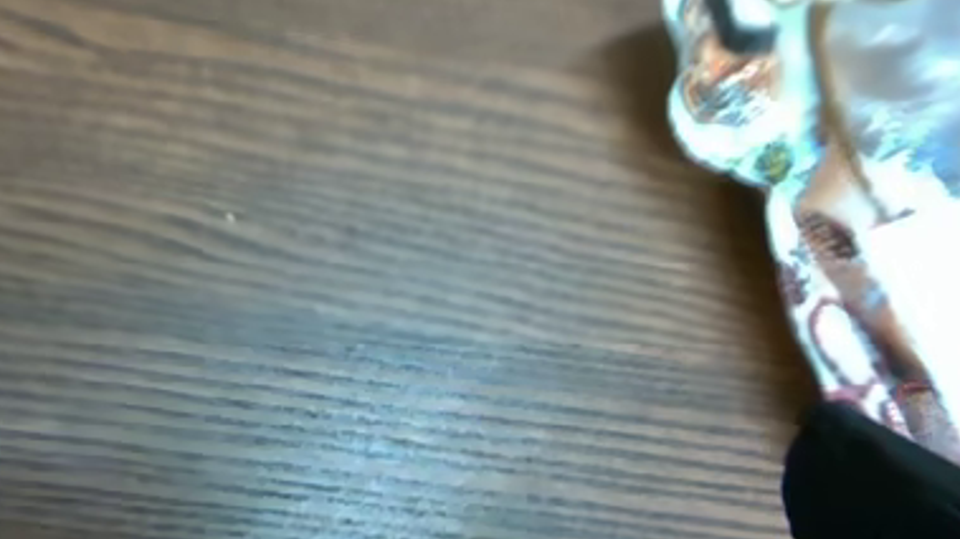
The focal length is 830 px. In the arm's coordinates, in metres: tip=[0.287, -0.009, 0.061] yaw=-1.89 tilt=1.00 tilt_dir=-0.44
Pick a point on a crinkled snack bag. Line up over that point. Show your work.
Crinkled snack bag: pixel (935, 178)
Going straight down, the gripper lands at: (292, 518)
Offset right in the image ~ 0.138 m
Offset up in the image ~ 0.071 m
Image right, in the arm's axes = (cos(yaw), sin(yaw)) = (cos(-1.89), sin(-1.89)) = (-0.314, -0.949)
Image up, in the arm's axes = (-sin(yaw), cos(yaw)) = (0.949, -0.314)
Move = offset right * image right + offset up * image up = 0.138 * (-0.314, -0.949) + 0.071 * (0.949, -0.314) = (0.024, -0.153) m
New position = tip + move = (0.287, -0.009) + (0.024, -0.153) = (0.311, -0.162) m
Length of the move = sqrt(0.024**2 + (-0.153)**2) = 0.155 m
Already lined up (within 0.02 m)? 0.155 >= 0.02, so no
